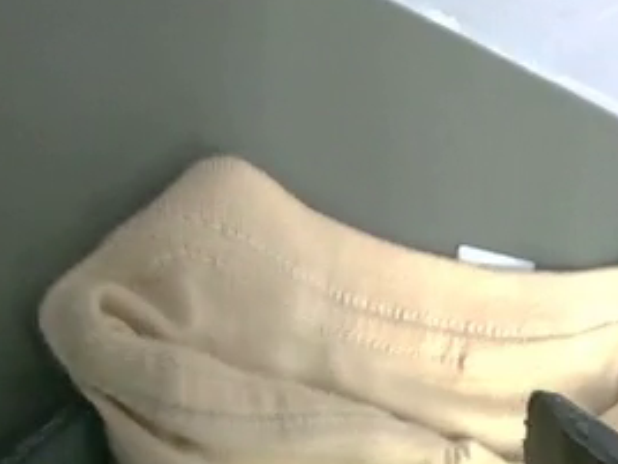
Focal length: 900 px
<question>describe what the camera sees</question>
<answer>A crumpled beige garment with stitched seams and a small white tag lies on a grey-green surface, with dark gripper parts at the bottom edge.</answer>
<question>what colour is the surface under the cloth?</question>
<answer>dark greenish grey</answer>
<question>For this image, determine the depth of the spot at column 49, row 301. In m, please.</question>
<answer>0.142</answer>
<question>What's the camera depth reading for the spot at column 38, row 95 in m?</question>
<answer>0.143</answer>
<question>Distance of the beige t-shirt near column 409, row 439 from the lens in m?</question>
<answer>0.185</answer>
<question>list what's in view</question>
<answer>beige fabric garment, white tag, grey-green surface, dark gripper parts</answer>
